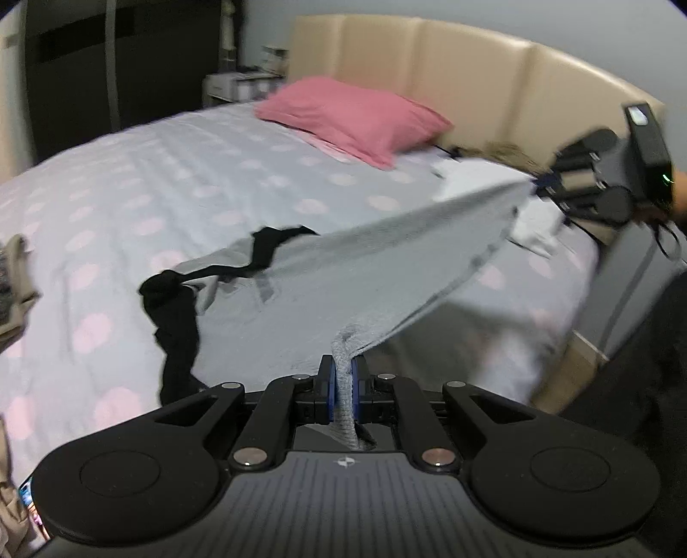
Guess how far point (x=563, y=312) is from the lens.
~51.0 cm

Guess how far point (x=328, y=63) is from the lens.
~133.9 cm

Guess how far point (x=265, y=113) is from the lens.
~117.9 cm

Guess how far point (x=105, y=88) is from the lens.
~142.7 cm

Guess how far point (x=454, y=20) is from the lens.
~87.7 cm

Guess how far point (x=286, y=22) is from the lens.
~152.0 cm

